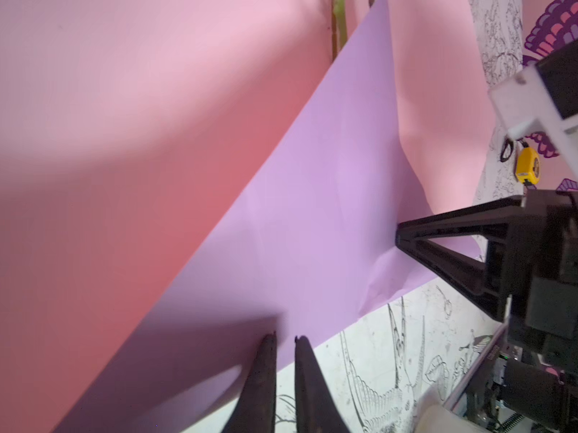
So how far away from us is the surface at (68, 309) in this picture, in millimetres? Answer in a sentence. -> In this image, the depth of the surface at (68, 309) is roughly 83 mm.
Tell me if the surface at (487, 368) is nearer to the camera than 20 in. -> yes
